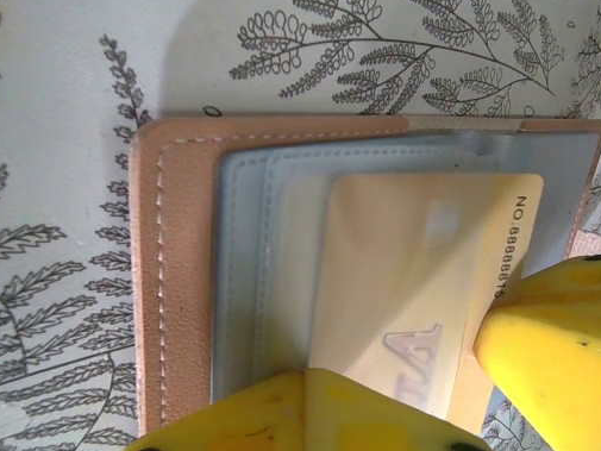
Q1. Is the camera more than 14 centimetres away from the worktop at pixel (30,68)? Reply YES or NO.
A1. NO.

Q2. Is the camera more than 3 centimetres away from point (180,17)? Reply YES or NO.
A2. YES.

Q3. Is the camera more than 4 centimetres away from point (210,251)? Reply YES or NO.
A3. YES.

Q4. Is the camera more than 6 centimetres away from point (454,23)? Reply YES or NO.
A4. YES.

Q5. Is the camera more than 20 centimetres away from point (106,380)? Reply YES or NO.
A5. NO.

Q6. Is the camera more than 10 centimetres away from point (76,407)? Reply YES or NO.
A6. NO.

